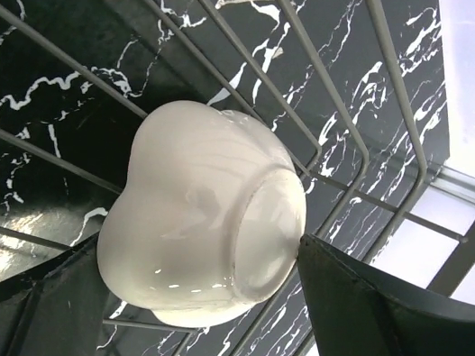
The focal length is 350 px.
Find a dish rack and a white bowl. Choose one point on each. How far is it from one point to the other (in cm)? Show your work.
Dish rack: at (448, 278), depth ≈ 16.8 cm
White bowl: at (201, 232), depth ≈ 11.2 cm
Offset in the image plane ≈ 12.2 cm
Depth offset = 16.8 − 11.2 = 5.6 cm
Straight-line distance = √(offset in the image plane² + depth offset²) = √(12.2² + 5.6²) = 13.4 cm
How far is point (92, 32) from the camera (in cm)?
12.9
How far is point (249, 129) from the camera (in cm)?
13.8
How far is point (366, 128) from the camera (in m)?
0.29
